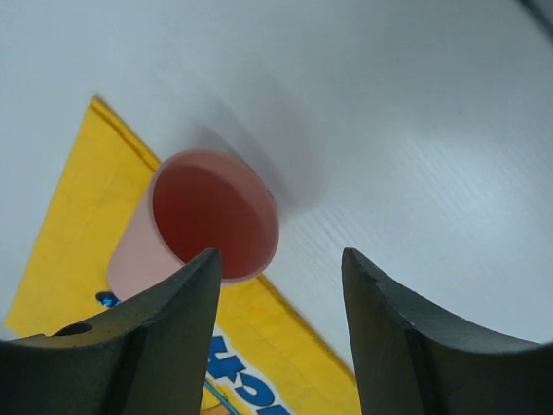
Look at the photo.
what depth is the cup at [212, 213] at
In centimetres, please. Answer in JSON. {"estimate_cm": 25.1}
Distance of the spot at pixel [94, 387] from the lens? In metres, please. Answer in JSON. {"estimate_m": 0.054}
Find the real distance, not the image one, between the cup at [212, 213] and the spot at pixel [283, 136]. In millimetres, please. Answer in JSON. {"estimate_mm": 69}
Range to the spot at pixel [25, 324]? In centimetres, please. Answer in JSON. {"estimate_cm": 62.8}
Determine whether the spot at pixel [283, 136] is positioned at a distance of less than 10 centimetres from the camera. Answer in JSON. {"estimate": false}
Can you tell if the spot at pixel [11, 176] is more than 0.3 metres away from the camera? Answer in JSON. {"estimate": true}
